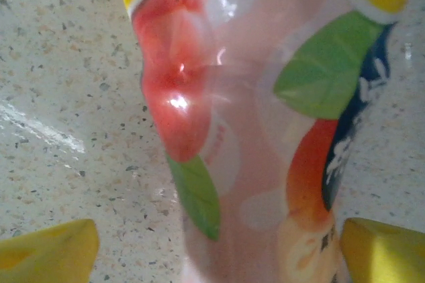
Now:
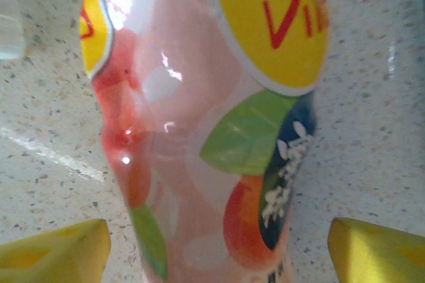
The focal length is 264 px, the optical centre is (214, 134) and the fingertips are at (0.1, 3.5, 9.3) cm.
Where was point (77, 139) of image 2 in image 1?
[63, 99]
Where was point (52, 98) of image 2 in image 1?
[33, 51]
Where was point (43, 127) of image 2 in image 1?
[23, 84]
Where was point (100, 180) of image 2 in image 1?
[88, 148]
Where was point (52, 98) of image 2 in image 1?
[34, 50]
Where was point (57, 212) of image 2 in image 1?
[40, 181]
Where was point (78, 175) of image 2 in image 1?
[63, 141]
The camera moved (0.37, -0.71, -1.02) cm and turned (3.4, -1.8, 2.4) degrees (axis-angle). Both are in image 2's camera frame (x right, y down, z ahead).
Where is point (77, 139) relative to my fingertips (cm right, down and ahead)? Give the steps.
In image 1: (63, 99)
Lens distortion: small
With the camera's turn undone = (63, 99) rotated by (-3.4, 1.8, -2.4) degrees = (74, 121)
Parallax in y = 121 - 139 = -18 px
Pixels from centre = 121 - 134 = -13 px
Depth = (focal length * move down - pixels from centre * move ahead) / parallax = (264 * (-0.71) - (-13) * (-1.02)) / (-18) = (-187.44 - 13.26) / (-18) = -200.7 / (-18) = 11.1 cm
Right of the camera = (x - centre x) * depth / focal length = (77 - 214) * 11.1 / 264 = -5.8 cm
Down from the camera = (y - centre y) * depth / focal length = (139 - 134) * 11.1 / 264 = 0.2 cm
Offset = (right, down, depth) - fingertips = (-5.8, 0.2, 11.1) - (0.1, 3.5, 9.3) = (-5.9, -3.3, 1.8) cm
Between the fingers? no
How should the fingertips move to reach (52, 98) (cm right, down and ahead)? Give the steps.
In image 1: (33, 51)
Lens distortion: small
With the camera's turn undone = (33, 51) rotated by (-3.4, 1.8, -2.4) degrees = (45, 77)
Parallax in y = 77 - 98 = -21 px
Pixels from centre = 77 - 134 = -57 px
Depth = (focal length * move down - pixels from centre * move ahead) / parallax = (264 * (-0.71) - (-57) * (-1.02)) / (-21) = (-187.44 - 58.14) / (-21) = -245.58 / (-21) = 11.7 cm
Right of the camera = (x - centre x) * depth / focal length = (52 - 214) * 11.7 / 264 = -7.2 cm
Down from the camera = (y - centre y) * depth / focal length = (98 - 134) * 11.7 / 264 = -1.6 cm
Offset = (right, down, depth) - fingertips = (-7.2, -1.6, 11.7) - (0.1, 3.5, 9.3) = (-7.3, -5.1, 2.4) cm
Between the fingers? no
